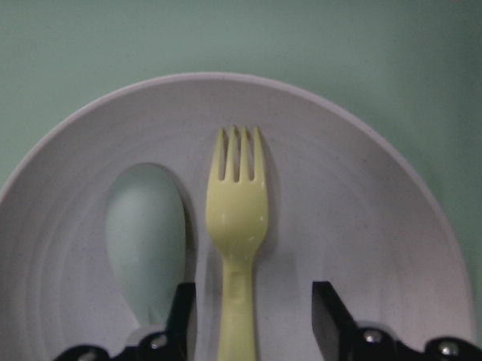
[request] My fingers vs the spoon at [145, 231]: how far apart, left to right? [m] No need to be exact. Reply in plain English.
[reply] Measured left/right from the fingertips, the spoon at [145, 231] sits 0.05 m to the left.
